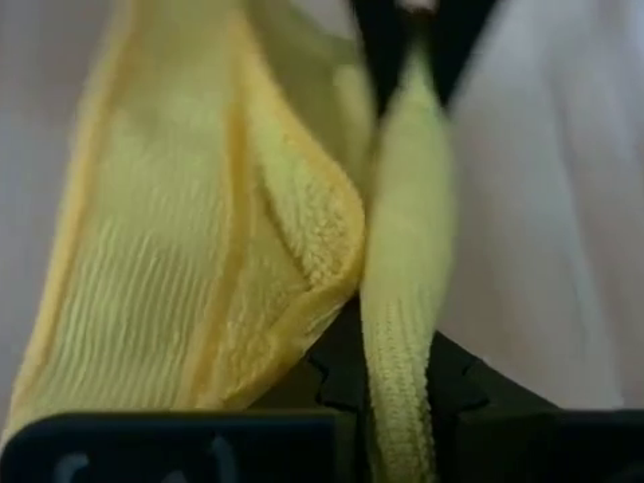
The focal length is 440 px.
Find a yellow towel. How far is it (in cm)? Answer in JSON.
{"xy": [239, 167], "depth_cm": 10.6}
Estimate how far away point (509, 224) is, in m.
0.13
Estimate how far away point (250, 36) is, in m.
0.11
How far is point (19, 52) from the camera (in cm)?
9.3
